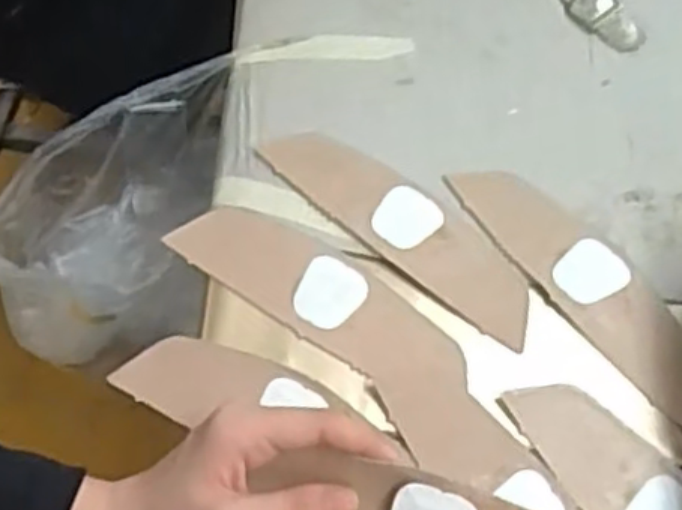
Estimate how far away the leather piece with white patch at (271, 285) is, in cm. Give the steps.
Endpoints: (201, 215), (463, 424)
Physical size ≈ 17.7 cm
Size in pixels = √((463 - 201)² + (424 - 215)²) = 335 px
Focal length ≈ 950 px
Depth = focal length × physical size / size in pixels = 950 × 17.7 / 335 = 50.2 cm
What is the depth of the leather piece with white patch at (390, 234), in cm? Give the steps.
Endpoints: (261, 143), (523, 343)
Physical size ≈ 18.3 cm
Size in pixels = √((523 - 261)² + (343 - 143)²) = 330 px
Depth = focal length × physical size / size in pixels = 950 × 18.3 / 330 = 52.7 cm
